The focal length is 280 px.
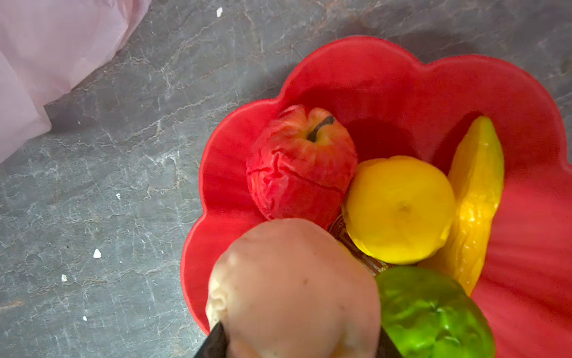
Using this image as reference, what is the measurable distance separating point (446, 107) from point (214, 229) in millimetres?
170

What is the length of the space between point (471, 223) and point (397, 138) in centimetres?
6.9

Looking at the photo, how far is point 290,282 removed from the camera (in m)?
0.085

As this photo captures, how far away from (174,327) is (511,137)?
0.294 meters

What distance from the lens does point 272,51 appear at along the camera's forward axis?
23.0 centimetres

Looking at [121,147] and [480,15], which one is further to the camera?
[121,147]

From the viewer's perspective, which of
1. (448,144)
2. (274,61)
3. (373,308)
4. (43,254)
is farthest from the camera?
(43,254)

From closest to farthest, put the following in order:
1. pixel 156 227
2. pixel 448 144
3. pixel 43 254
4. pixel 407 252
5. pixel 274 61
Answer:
pixel 407 252, pixel 448 144, pixel 274 61, pixel 156 227, pixel 43 254

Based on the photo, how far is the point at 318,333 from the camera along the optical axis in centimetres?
8.0

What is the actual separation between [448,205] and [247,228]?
0.440 ft

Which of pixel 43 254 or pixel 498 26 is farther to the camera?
pixel 43 254

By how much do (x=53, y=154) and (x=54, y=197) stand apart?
0.041m

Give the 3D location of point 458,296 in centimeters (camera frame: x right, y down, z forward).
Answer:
(8.3, 5.3, 13.0)

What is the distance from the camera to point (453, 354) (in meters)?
0.116

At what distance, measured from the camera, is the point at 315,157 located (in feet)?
0.476

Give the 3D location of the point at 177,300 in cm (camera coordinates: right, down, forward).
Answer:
(-9.9, 10.4, 25.5)

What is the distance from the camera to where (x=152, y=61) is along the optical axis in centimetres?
25.7

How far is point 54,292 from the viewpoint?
28.9cm

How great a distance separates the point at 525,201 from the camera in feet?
0.535

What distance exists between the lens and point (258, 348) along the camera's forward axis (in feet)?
0.263

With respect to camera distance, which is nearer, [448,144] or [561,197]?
[561,197]

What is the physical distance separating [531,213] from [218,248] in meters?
0.203

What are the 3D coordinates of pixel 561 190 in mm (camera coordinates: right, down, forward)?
(150, 6, 147)
